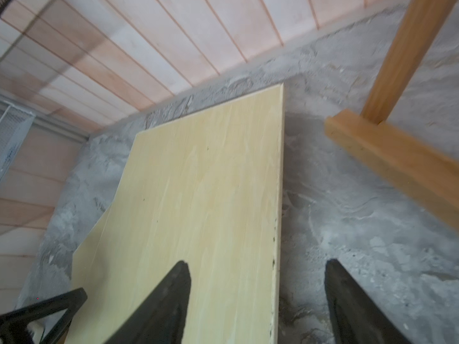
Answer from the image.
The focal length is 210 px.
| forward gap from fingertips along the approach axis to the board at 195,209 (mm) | 133 |
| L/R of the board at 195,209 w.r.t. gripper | left |
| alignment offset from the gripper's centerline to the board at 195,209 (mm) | 77 left; 82 down |
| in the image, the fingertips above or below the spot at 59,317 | above |
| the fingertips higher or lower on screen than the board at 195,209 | lower |
